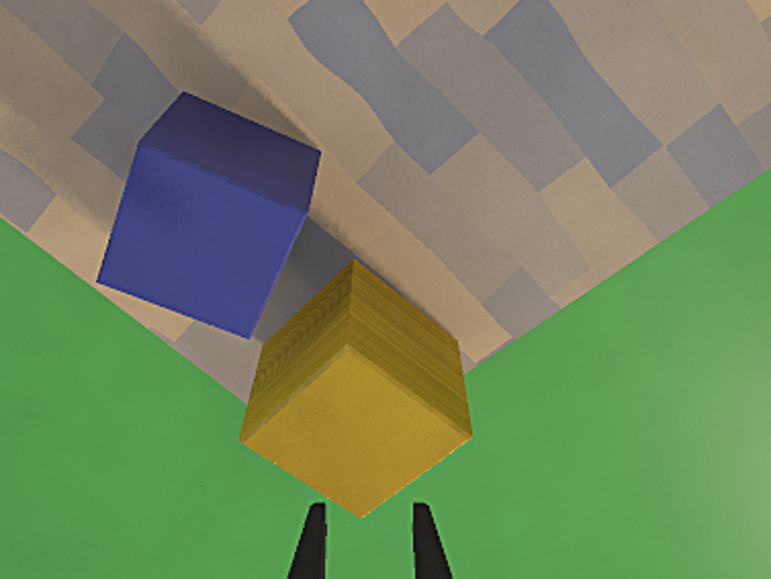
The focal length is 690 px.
Which one are the fingertips closer to: the spot at (246,377) or the cube at (358,393)? Answer in a sentence.
From the fingertips, the nearer of the spot at (246,377) and the cube at (358,393) is the cube at (358,393).
For the TCP to reach the block at (209,215), what translation is needed in the TCP frame? Answer in a sentence.
Relative to the jaws and in their own frame, the block at (209,215) is 3.4 cm to the left, 5.1 cm up and 3.3 cm forward.
sideways move needed to align with the spot at (737,113)? Answer in a sentence.
Measured left/right from the fingertips, the spot at (737,113) sits 8.9 cm to the right.
In the wrist-mounted camera's frame, is an up or a down shift needed to point at the spot at (737,113)? Answer in a sentence.
In the gripper's camera frame, the direction toward the spot at (737,113) is up.
